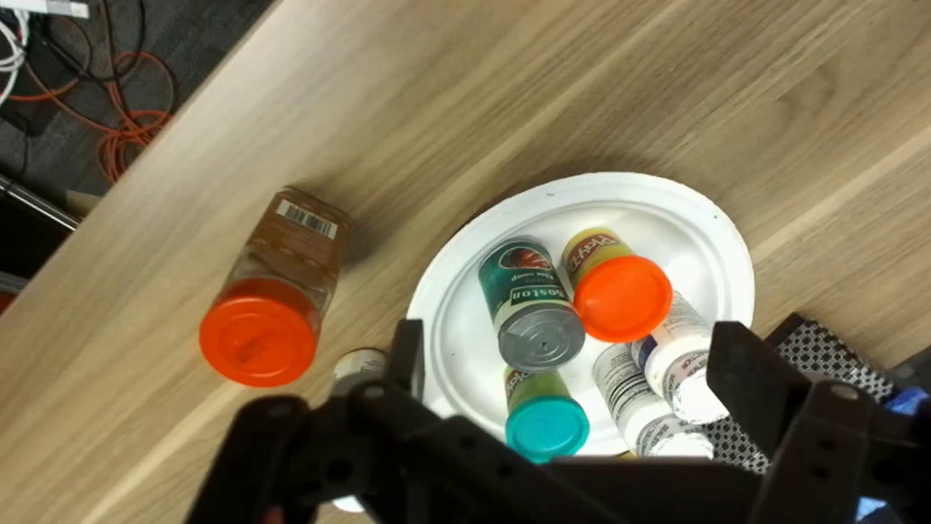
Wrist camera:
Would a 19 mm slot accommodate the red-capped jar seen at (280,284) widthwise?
No.
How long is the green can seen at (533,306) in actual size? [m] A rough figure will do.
It's 0.07 m long.
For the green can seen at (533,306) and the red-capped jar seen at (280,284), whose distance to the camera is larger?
The green can is more distant.
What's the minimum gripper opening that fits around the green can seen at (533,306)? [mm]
About 41 mm, judging by the image.
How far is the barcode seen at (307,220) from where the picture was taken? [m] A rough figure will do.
The depth is 0.27 m.
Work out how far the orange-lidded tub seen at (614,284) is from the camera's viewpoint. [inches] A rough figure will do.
Close to 11 in.
